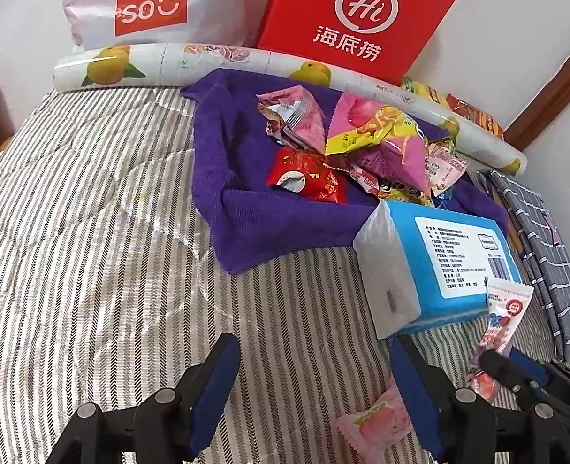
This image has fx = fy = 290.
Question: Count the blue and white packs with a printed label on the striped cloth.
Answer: Just one

Question: Now determine: the purple towel at (236, 202) or the point at (552, 224), which is farther from the camera?
Answer: The point at (552, 224) is deeper.

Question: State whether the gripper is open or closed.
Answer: The gripper is open, with a wide gap between its fingers.

Question: Calculate the distance from the pink candy at (374, 427) to the purple towel at (236, 202). A rough figure will do.
Answer: About 16 cm, straight-line.

Question: How much extra distance from the camera does the point at (514, 82) have compared with the pink candy at (374, 427)? A rough figure will do.
Answer: Looks like 33 cm.

Question: Range to the striped bed at (86, 244)? A rough figure will do.
Answer: 17 cm.

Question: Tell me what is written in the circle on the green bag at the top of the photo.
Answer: The bag with the circle is red, not green, and the circle says "Hi".

